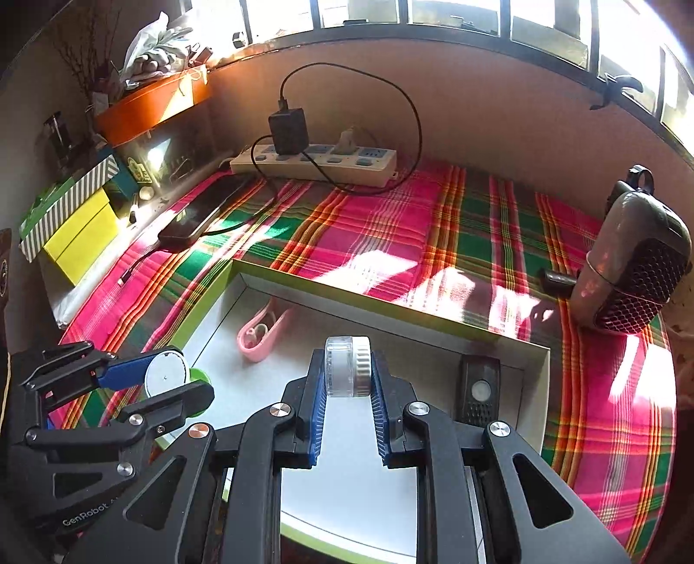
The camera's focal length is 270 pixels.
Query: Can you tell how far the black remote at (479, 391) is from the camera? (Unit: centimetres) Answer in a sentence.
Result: The range from the camera to the black remote at (479, 391) is 13.4 centimetres.
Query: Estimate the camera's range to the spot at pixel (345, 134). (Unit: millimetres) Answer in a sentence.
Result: The spot at pixel (345, 134) appears at a camera distance of 327 millimetres.
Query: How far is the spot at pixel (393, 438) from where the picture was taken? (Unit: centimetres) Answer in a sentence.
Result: The estimated depth of the spot at pixel (393, 438) from the camera is 7.1 centimetres.
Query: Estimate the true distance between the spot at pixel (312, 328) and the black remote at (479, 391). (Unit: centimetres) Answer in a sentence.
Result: Going straight from the spot at pixel (312, 328) to the black remote at (479, 391) covers 12.4 centimetres.
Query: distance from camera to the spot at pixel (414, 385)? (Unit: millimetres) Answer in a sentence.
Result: The distance between the lens and the spot at pixel (414, 385) is 163 millimetres.
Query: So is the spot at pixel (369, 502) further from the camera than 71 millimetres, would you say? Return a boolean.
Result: True
